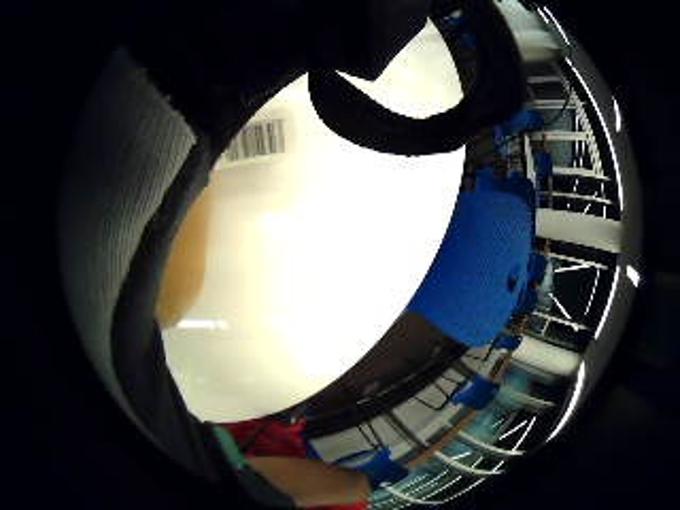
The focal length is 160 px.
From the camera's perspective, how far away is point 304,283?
10.4 cm

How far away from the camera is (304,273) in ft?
0.34

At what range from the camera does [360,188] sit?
0.11 m

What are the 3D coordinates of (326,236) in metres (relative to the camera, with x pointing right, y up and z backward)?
(-0.013, 0.006, -0.106)

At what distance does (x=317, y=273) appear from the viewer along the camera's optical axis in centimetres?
10.7

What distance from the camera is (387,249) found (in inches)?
5.24

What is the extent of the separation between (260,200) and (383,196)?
0.09 meters

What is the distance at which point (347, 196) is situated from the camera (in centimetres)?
10.9

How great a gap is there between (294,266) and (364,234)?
0.182 feet

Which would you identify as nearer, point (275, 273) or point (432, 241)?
point (275, 273)

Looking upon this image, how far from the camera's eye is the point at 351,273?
120mm

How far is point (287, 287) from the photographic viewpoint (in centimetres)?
9.9

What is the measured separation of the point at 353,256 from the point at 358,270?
0.01 meters

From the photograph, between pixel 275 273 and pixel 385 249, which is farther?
pixel 385 249

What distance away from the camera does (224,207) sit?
7.9cm

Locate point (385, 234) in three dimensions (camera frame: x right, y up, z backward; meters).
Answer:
(0.033, 0.009, -0.129)

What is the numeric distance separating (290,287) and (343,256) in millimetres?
43

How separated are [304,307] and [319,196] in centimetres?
7.6

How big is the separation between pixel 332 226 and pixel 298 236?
24 millimetres

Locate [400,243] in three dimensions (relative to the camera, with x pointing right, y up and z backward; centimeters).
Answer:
(4.9, 0.2, -13.9)
